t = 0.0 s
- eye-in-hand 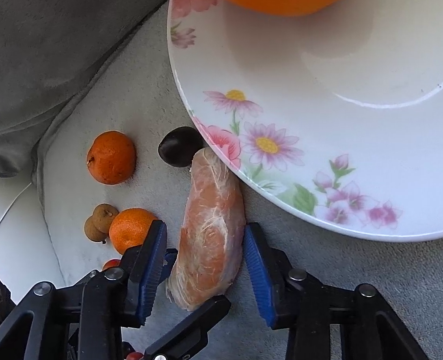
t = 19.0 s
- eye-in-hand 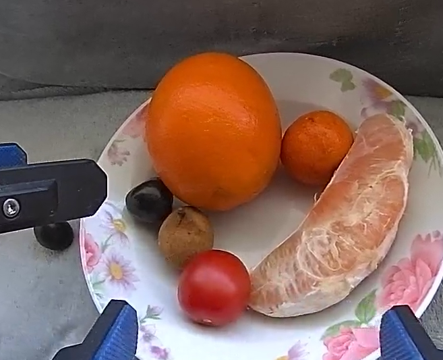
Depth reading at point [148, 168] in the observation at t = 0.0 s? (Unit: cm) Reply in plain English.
Estimated at 16.7 cm.

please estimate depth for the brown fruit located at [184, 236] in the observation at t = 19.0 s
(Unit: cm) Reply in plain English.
About 19.1 cm.

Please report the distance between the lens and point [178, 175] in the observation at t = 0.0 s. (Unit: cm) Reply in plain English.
15.0 cm or so.

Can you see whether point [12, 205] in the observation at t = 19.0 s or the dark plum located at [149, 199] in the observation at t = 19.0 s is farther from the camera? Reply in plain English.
Looks like the dark plum located at [149, 199] in the observation at t = 19.0 s.

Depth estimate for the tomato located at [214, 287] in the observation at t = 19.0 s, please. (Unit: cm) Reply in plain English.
Somewhere near 17.1 cm.

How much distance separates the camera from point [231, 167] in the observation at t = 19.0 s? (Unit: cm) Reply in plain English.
Around 18.0 cm.

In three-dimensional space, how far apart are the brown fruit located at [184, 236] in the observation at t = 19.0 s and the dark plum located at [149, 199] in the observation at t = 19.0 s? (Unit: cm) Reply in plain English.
About 2.6 cm apart.

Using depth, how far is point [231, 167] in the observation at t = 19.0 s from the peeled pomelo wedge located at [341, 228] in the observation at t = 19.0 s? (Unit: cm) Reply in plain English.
5.4 cm or so.

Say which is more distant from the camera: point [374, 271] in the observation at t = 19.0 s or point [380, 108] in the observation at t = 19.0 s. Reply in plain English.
Point [380, 108] in the observation at t = 19.0 s is the farther one.

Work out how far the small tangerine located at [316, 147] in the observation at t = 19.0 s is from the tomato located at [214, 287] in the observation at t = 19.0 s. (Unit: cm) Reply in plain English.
I'd say 7.9 cm.

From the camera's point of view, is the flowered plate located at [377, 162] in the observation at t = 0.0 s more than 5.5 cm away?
yes

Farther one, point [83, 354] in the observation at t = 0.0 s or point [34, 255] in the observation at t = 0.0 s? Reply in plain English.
Farther: point [34, 255] in the observation at t = 0.0 s

